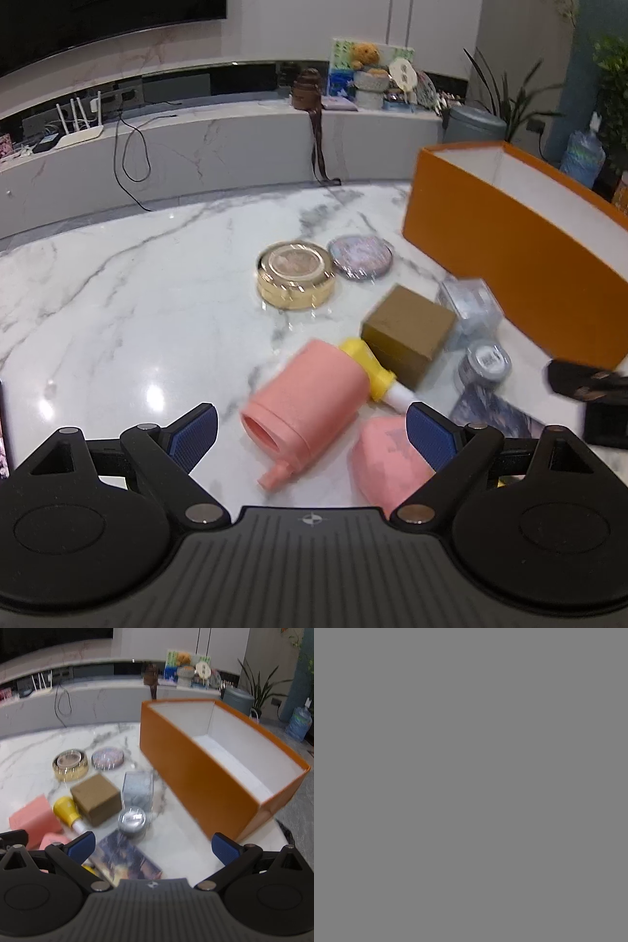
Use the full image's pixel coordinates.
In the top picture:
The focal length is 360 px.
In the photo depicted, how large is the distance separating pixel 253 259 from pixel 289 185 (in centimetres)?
111.0

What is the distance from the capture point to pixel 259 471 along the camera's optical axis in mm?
222

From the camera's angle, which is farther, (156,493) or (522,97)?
(522,97)

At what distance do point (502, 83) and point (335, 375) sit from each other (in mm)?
1986

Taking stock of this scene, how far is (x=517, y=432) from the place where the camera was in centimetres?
22.3

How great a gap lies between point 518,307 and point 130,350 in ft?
1.215

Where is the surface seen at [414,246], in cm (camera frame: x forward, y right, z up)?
(41.7, 12.1, 8.1)

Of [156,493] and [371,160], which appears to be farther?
[371,160]

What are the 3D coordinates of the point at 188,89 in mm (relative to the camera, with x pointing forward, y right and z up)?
(1246, -525, 960)

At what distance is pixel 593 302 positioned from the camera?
244 millimetres

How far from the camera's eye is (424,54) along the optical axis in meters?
1.309

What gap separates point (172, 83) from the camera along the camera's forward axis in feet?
3.947

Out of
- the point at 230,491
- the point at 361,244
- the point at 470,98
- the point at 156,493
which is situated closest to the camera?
the point at 156,493

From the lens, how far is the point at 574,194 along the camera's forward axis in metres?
0.380

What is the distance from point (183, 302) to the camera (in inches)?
12.98

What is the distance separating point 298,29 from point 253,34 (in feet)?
0.614

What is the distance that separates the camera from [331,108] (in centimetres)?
125.2
